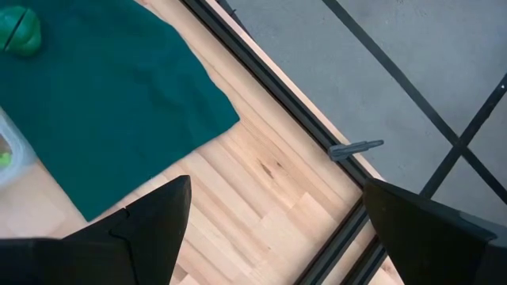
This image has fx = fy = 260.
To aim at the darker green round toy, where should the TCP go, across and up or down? left: 27 centimetres and up: 8 centimetres
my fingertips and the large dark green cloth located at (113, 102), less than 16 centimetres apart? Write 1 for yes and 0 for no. 0
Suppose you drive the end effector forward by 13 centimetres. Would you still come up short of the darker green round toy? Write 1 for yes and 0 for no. 1
